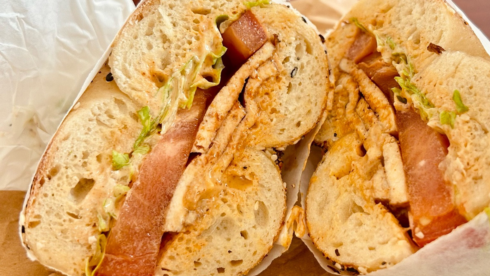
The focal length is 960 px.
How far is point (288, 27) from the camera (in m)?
0.316
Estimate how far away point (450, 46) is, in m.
0.303
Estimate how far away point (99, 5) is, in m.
0.355
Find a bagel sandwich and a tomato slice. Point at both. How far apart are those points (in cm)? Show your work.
Bagel sandwich: at (183, 141), depth ≈ 29.4 cm
Tomato slice: at (414, 154), depth ≈ 29.2 cm
Difference across the image ≈ 7.0 cm
Depth difference = 29.4 - 29.2 = 0.2 cm
Distance = sqrt(difference across the image^2 + depth difference^2) = sqrt(7.0^2 + 0.2^2) = 7.0 cm
